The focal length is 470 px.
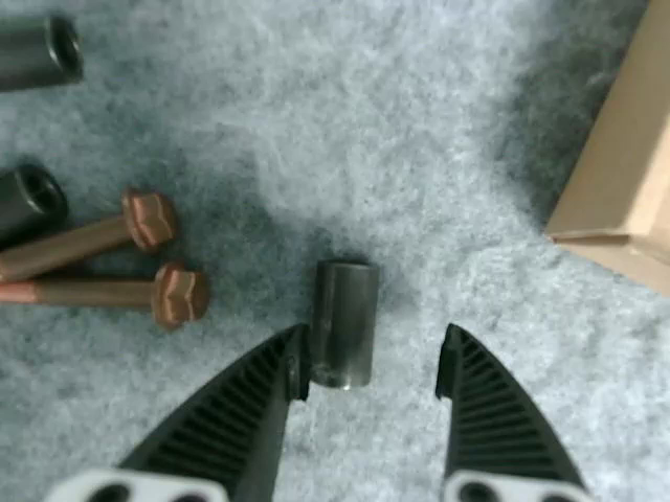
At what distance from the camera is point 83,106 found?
0.137 meters

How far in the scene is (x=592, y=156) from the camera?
4.98 inches

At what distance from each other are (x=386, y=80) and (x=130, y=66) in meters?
0.074

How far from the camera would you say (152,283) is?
131 millimetres

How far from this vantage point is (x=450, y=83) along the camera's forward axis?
13.7 cm

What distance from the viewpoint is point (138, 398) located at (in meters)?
0.140

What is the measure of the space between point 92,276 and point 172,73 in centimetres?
6.3

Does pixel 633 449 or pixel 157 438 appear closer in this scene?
pixel 157 438

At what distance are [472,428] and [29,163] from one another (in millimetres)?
139

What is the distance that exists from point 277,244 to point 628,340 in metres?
0.107

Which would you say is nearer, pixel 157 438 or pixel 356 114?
pixel 157 438

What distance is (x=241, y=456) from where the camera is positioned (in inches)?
3.30

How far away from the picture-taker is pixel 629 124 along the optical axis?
11.3 cm

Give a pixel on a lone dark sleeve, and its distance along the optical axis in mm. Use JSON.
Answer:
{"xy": [345, 323], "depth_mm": 125}

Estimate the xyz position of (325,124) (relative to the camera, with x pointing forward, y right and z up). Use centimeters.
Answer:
(13.7, -0.6, 3.7)

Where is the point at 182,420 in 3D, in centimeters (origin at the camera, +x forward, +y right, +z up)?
(8.7, -3.0, -3.1)

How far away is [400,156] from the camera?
137mm
